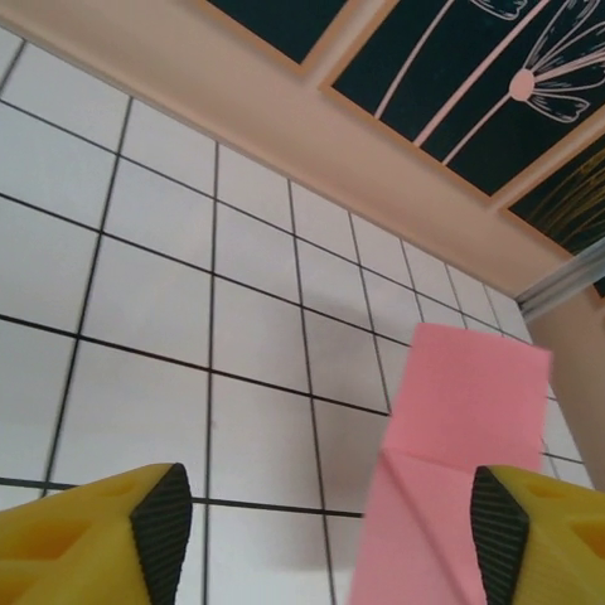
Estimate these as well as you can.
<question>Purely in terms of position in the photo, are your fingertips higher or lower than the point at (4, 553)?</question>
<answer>Higher.</answer>
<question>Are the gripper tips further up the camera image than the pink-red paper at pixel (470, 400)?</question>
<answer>No.</answer>
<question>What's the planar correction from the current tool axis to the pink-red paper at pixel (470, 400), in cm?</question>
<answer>Right: 9.1 cm; down: 12.4 cm.</answer>
